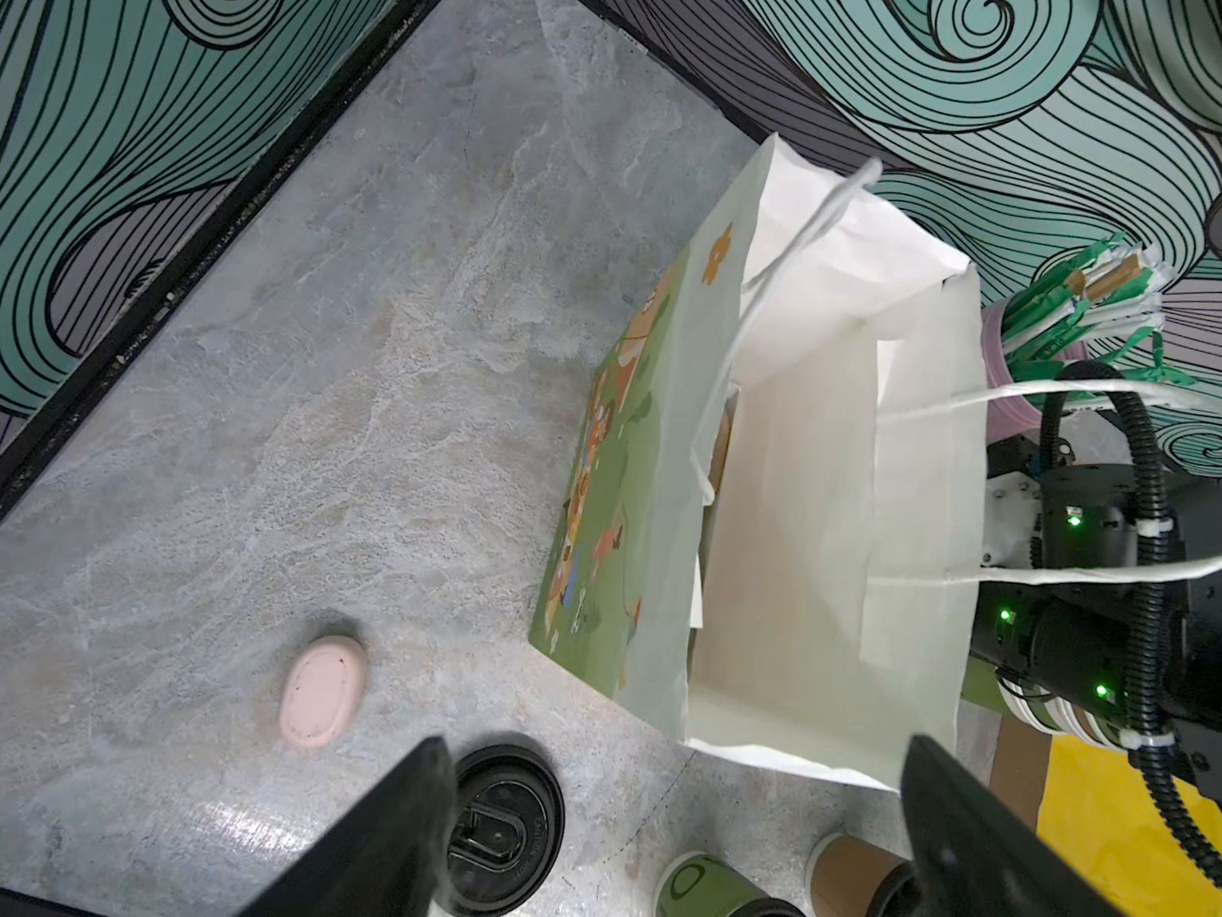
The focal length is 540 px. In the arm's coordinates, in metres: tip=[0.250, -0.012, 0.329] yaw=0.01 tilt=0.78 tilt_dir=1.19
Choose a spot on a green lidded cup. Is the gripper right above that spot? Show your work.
Green lidded cup: pixel (698, 887)
Spot straight below the gripper: (512, 636)
Offset right in the image ≈ 0.123 m
Offset up in the image ≈ -0.149 m
Image right, in the arm's axes = (cos(yaw), sin(yaw)) = (cos(0.01), sin(0.01)) = (1.000, 0.010)
Image up, in the arm's axes = (-sin(yaw), cos(yaw)) = (-0.010, 1.000)
Move = offset right × image right + offset up × image up = 0.123 × (1.000, 0.010) + (-0.149) × (-0.010, 1.000) = (0.124, -0.148) m
Target = tip + move = (0.250, -0.012) + (0.124, -0.148) = (0.374, -0.160) m
Distance to move = √(0.124² + (-0.148)²) = 0.193 m
Lined up (within 0.02 m)? 0.193 ≥ 0.02, so no
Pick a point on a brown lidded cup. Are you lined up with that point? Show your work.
Brown lidded cup: pixel (852, 871)
Spot straight below the gripper: (512, 636)
Offset right in the image ≈ 0.246 m
Offset up in the image ≈ -0.160 m
Image right, in the arm's axes = (cos(yaw), sin(yaw)) = (cos(0.01), sin(0.01)) = (1.000, 0.010)
Image up, in the arm's axes = (-sin(yaw), cos(yaw)) = (-0.010, 1.000)
Move = offset right × image right + offset up × image up = 0.246 × (1.000, 0.010) + (-0.160) × (-0.010, 1.000) = (0.248, -0.158) m
Target = tip + move = (0.250, -0.012) + (0.248, -0.158) = (0.498, -0.170) m
Distance to move = √(0.248² + (-0.158)²) = 0.294 m
Lined up (within 0.02 m)? 0.294 ≥ 0.02, so no
